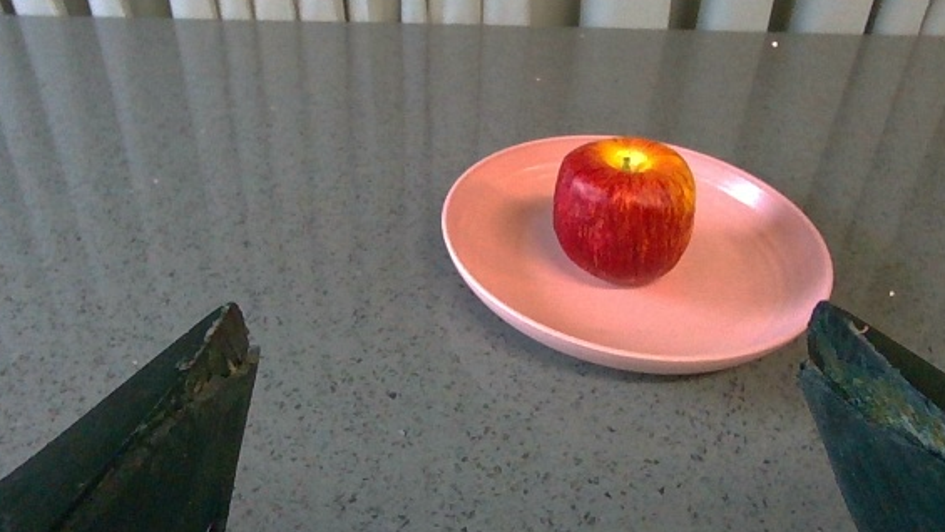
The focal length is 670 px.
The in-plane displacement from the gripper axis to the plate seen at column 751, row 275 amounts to 144 mm to the right and 149 mm down.
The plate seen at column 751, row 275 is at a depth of 344 mm.
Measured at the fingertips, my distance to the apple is 214 mm.
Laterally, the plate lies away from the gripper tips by 144 mm to the right.
